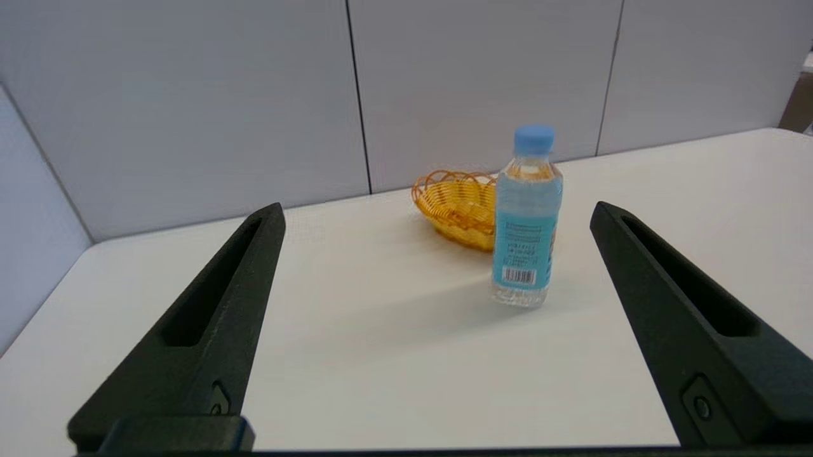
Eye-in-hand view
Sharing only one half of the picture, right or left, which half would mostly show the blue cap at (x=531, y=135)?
Right

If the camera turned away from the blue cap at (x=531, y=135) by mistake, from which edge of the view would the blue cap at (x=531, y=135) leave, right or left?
Right

